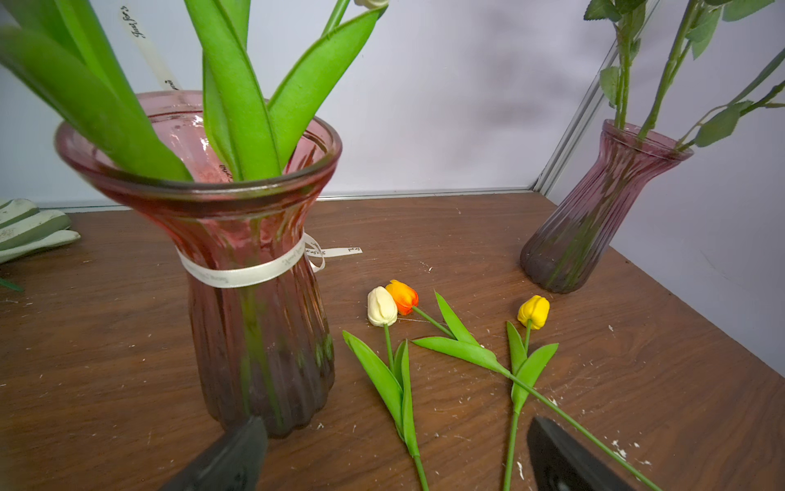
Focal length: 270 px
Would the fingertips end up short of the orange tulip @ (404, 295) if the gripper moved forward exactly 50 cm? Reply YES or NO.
NO
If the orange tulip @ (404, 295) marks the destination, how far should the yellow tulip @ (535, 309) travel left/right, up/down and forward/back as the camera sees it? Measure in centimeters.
left: 17.3, up: 1.9 and back: 2.6
